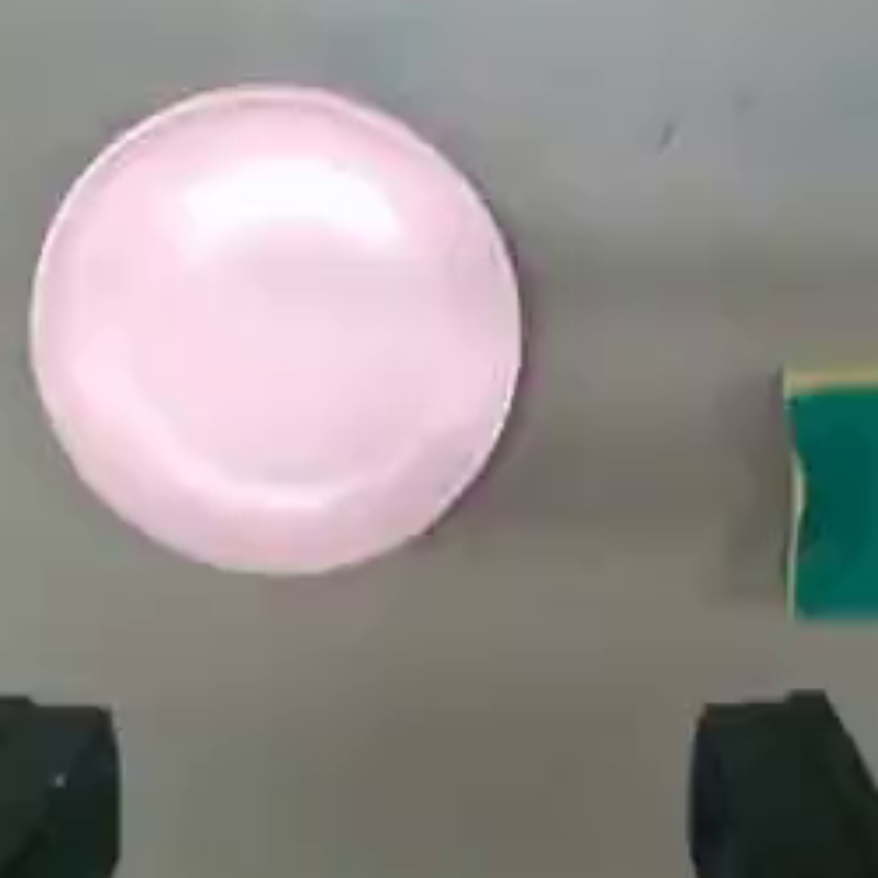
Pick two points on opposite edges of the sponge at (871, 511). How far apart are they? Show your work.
True span ~ 10.5 cm
Opposite edges: (871, 365), (871, 617)
Span in pixels = 617 - 365 = 252 px
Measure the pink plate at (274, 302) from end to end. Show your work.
True span ~ 19.9 cm
Opposite edges: (33, 330), (519, 330)
Span in pixels = 519 - 33 = 486 px
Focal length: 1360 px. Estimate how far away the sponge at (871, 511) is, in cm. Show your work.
Depth = focal length * true span / span in pixels = 1360 * 10.5 / 252 = 56.7 cm
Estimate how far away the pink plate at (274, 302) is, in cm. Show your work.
Depth = focal length * true span / span in pixels = 1360 * 19.9 / 486 = 55.7 cm
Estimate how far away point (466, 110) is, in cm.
55.1
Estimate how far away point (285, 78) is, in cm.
55.2
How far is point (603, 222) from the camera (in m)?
0.556
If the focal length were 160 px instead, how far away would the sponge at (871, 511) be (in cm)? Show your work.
Depth = focal length * true span / span in pixels = 160 * 10.5 / 252 = 6.7 cm
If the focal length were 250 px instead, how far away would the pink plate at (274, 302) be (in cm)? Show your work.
Depth = focal length * true span / span in pixels = 250 * 19.9 / 486 = 10.2 cm
